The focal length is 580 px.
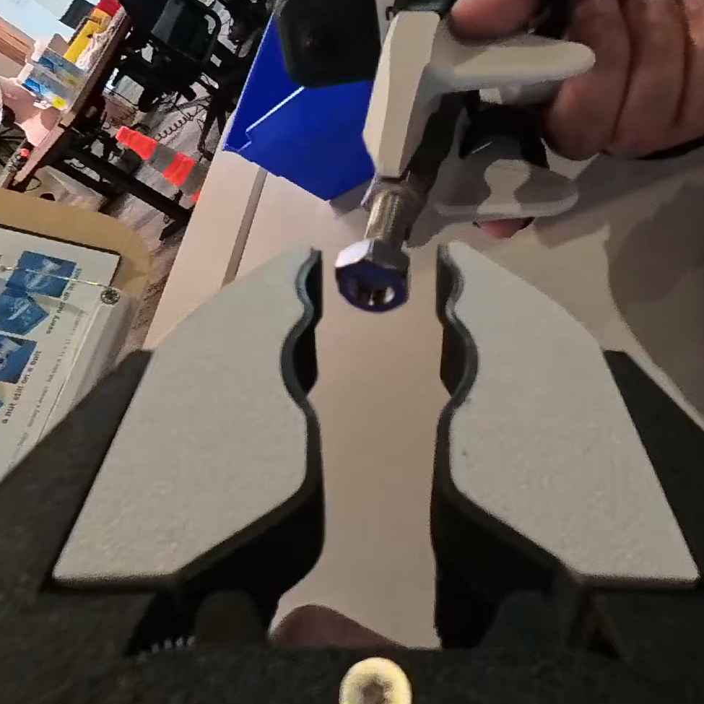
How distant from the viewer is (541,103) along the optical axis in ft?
0.66

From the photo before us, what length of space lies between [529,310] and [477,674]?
2.50 inches

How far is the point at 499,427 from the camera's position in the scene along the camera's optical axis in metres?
0.08

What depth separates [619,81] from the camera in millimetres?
179

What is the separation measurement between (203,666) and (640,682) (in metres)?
0.04

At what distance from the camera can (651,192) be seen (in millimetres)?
272

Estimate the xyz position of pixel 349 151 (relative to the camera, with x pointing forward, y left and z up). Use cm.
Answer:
(44.4, 0.0, 16.0)

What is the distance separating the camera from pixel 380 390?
1.193 ft

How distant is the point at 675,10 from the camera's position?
0.17 metres

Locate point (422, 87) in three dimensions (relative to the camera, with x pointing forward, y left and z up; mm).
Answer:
(151, -20, 73)

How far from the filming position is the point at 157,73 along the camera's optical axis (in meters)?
2.85

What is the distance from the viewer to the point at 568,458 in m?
0.08

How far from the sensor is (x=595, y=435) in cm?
7.8

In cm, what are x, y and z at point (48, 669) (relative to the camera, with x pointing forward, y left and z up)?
(6.0, 2.8, -2.9)
